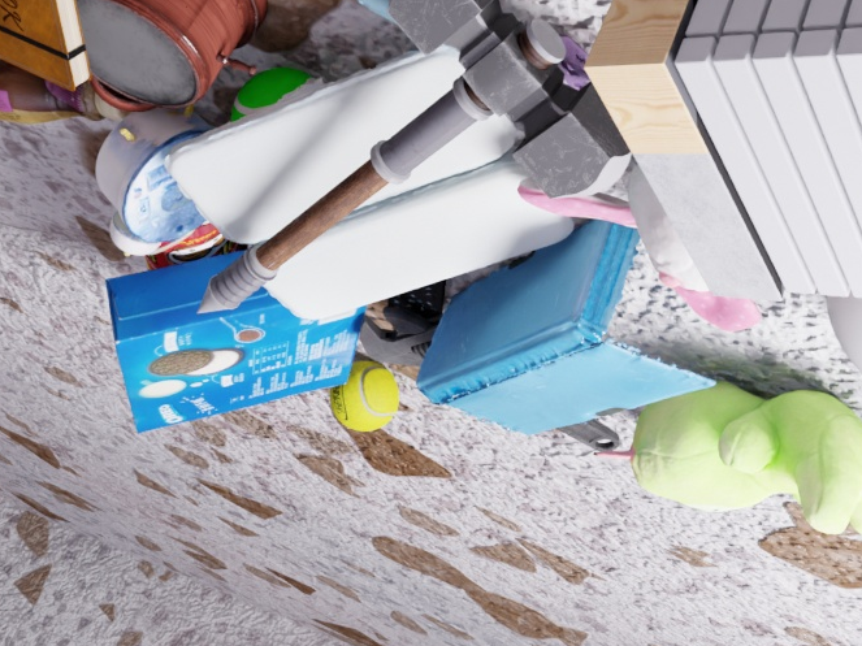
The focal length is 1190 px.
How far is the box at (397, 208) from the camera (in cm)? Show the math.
Opposite edges: (183, 191), (536, 75)
Real span ≈ 23.1 cm
Span in the image = √((536 − 183)² + (191 − 75)²) = 372 px
Distance from the camera = focal length × real span / span in the image = 1190 × 23.1 / 372 = 73.9 cm
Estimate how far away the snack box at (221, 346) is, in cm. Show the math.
Opposite edges: (118, 365), (364, 310)
Real span ≈ 20.8 cm
Span in the image = √((364 − 118)² + (365 − 310)²) = 252 px
Distance from the camera = focal length × real span / span in the image = 1190 × 20.8 / 252 = 98.2 cm
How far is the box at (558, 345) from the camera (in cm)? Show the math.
Opposite edges: (418, 379), (632, 265)
Real span ≈ 16.8 cm
Span in the image = √((632 − 418)² + (379 − 265)²) = 242 px
Distance from the camera = focal length × real span / span in the image = 1190 × 16.8 / 242 = 82.6 cm
